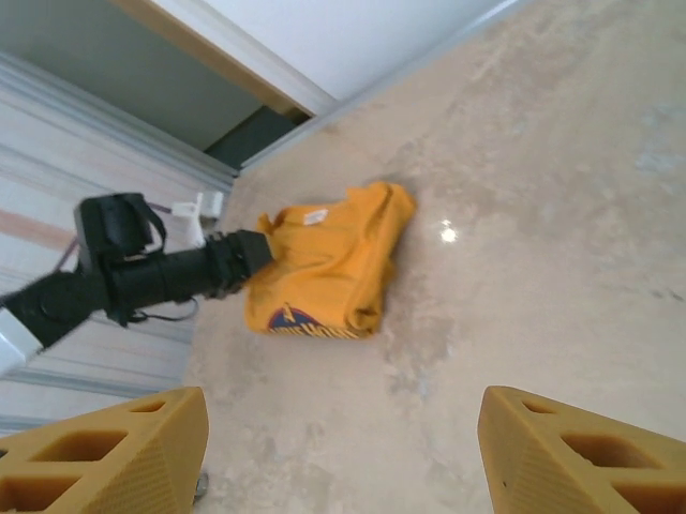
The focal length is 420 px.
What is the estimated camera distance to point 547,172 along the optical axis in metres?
0.36

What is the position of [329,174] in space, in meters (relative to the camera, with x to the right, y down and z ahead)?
(-0.016, -0.118, 0.619)

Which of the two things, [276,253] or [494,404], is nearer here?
[494,404]

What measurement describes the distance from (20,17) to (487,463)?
3316 mm

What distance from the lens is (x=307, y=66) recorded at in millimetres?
714

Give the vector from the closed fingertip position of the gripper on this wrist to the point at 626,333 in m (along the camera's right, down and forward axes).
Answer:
(0.186, 0.018, 0.179)

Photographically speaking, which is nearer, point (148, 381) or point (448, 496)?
point (448, 496)

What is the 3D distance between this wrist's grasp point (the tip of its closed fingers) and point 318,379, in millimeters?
404

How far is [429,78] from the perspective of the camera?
52.3 cm

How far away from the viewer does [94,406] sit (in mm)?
717

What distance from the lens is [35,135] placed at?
2.363 feet

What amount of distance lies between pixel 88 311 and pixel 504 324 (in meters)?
0.37

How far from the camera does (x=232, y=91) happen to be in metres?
2.92

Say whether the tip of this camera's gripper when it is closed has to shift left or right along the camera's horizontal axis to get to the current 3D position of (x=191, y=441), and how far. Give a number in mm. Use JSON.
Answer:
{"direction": "left", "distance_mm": 32}

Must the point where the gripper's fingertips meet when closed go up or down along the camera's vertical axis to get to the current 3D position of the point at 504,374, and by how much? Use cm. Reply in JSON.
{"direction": "down", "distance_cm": 5.9}

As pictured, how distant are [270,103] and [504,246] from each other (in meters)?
0.60

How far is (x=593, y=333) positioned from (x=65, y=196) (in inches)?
32.03

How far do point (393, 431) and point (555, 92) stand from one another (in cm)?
33.9

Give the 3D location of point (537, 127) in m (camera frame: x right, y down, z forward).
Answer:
(0.178, -0.114, 0.379)

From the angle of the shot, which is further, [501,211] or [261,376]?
[261,376]

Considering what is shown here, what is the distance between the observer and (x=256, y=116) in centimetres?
313.6

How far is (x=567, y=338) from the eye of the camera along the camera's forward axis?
0.981ft

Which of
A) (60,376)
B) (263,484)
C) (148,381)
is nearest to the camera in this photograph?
(263,484)

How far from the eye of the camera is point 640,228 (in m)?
0.29

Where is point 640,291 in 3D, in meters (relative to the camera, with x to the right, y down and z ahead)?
(0.197, 0.025, 0.275)

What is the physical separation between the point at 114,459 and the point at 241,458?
1.760 ft

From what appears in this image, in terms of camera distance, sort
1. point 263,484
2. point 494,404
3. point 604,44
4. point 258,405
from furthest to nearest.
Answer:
point 258,405
point 263,484
point 604,44
point 494,404
